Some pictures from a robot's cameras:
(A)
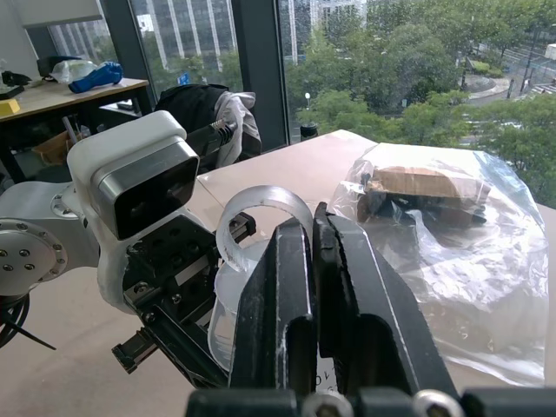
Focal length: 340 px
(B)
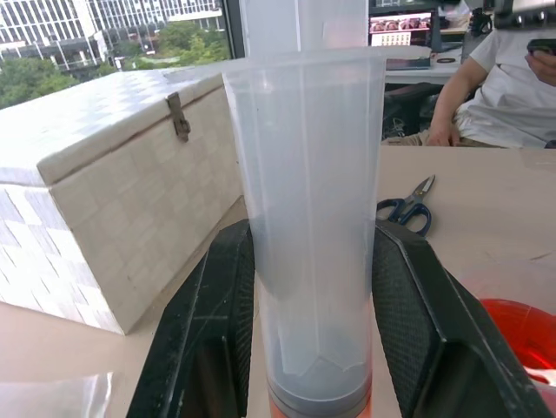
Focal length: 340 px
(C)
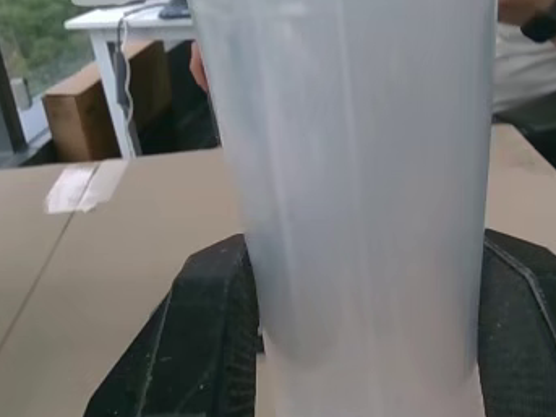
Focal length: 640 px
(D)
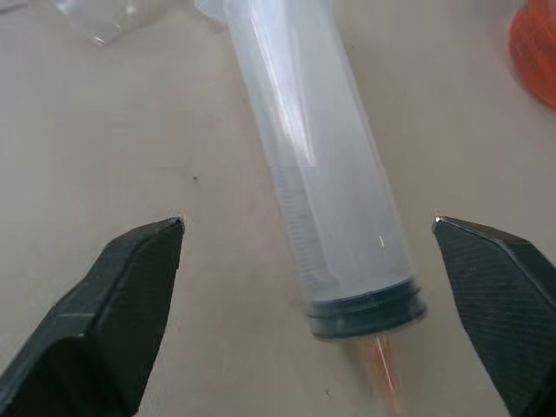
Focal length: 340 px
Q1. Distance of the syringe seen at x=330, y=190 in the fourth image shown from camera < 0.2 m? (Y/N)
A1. Y

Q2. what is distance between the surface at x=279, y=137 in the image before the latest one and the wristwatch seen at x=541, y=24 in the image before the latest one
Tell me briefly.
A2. roughly 0.829 m

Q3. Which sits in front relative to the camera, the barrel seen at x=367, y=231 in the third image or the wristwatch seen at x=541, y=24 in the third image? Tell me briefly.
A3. The barrel, it seems.

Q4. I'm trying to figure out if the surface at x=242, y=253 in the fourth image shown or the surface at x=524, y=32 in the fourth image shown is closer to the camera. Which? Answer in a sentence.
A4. That's the surface at x=242, y=253 in the fourth image shown.

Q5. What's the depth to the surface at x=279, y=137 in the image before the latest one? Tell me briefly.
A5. 0.079 m from the camera.

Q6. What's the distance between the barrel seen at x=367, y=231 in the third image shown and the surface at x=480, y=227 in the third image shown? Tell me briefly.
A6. Around 0.018 m, point to point.

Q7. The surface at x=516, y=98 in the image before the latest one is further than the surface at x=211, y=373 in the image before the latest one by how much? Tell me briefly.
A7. Roughly 0.855 m.

